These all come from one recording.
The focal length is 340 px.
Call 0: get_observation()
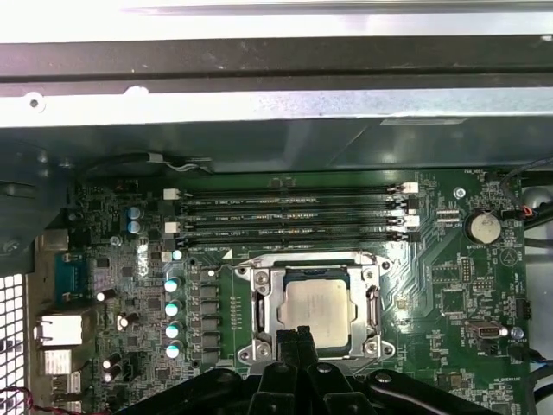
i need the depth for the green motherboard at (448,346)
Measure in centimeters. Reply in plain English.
Maybe 22.6 cm.
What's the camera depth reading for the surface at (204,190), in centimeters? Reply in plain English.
The surface at (204,190) sits about 22.3 cm away.
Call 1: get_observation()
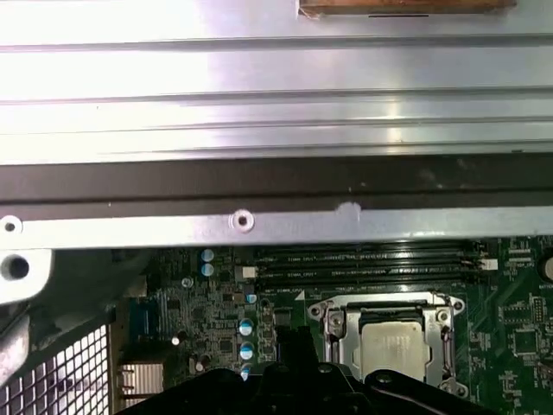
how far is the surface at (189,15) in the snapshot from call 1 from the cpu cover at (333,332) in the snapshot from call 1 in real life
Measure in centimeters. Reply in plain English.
approx 24.0 cm
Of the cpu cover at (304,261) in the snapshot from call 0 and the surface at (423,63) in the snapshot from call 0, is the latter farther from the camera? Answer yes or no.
no
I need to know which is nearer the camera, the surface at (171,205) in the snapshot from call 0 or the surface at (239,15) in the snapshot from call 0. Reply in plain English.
Pretty sure it's the surface at (239,15) in the snapshot from call 0.
